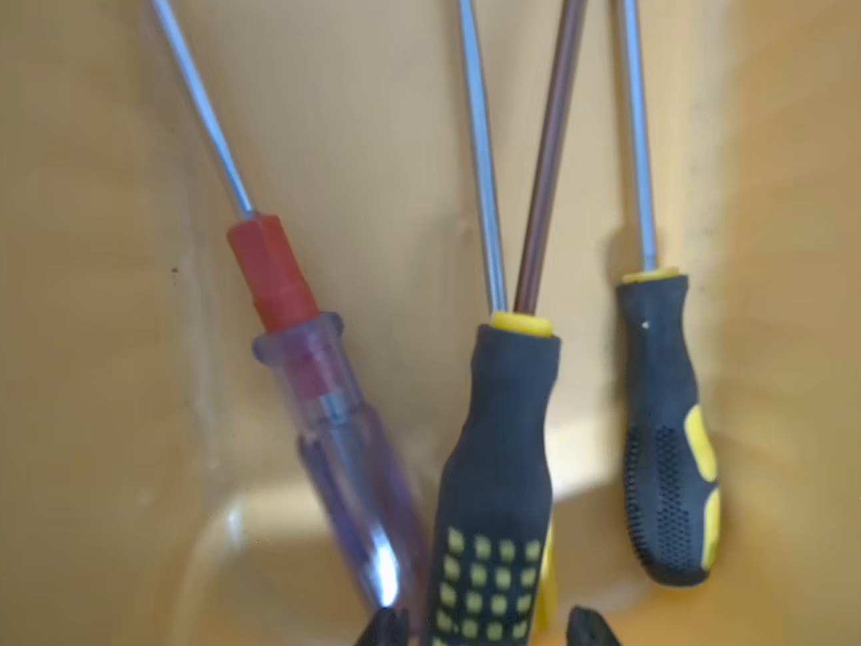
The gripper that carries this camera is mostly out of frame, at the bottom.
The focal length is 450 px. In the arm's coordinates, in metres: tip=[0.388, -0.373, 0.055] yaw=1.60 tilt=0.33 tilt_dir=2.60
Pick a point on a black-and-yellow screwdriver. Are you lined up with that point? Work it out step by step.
Black-and-yellow screwdriver: pixel (670, 464)
Spot straight below the gripper: (491, 639)
Offset right in the image: about 0.051 m
Offset up in the image: about 0.027 m
Image right, in the arm's axes = (cos(yaw), sin(yaw)) = (cos(1.60), sin(1.60)) = (-0.029, 1.000)
Image up, in the arm's axes = (-sin(yaw), cos(yaw)) = (-1.000, -0.029)
Move = offset right * image right + offset up * image up = 0.051 * (-0.029, 1.000) + 0.027 * (-1.000, -0.029) = (-0.028, 0.050) m
Target = tip + move = (0.388, -0.373) + (-0.028, 0.050) = (0.360, -0.323) m
Length of the move = sqrt((-0.028)^2 + 0.050^2) = 0.057 m
Lined up (within 0.02 m)? 0.057 >= 0.02, so no
